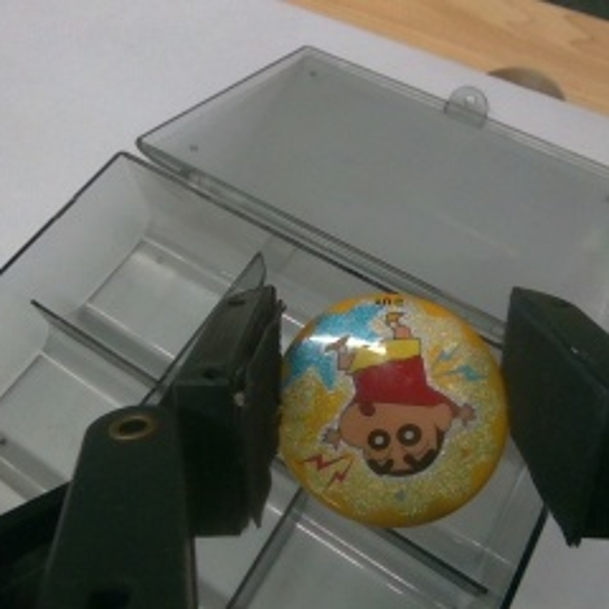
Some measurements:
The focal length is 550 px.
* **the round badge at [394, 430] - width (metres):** 0.035
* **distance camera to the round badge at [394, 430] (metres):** 0.083
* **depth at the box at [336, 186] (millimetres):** 251
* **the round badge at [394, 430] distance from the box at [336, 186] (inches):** 7.2
